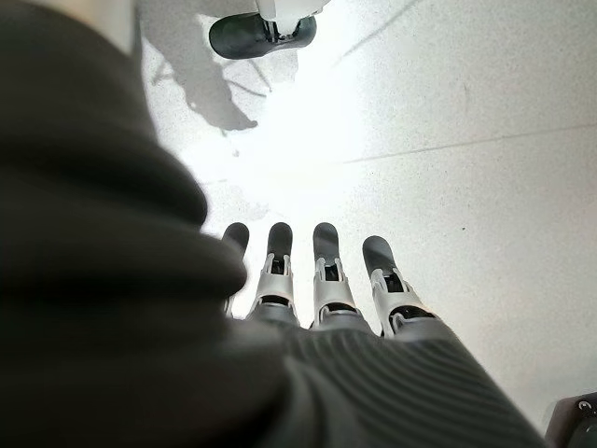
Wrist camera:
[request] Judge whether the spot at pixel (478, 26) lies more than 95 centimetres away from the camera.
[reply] no
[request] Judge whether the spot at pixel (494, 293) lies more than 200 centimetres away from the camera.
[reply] no
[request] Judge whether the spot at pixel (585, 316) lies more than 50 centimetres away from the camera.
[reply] yes
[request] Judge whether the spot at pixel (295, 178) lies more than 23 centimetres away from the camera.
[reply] yes
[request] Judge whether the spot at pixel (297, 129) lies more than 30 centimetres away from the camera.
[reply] yes
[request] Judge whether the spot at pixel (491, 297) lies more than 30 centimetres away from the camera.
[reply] yes
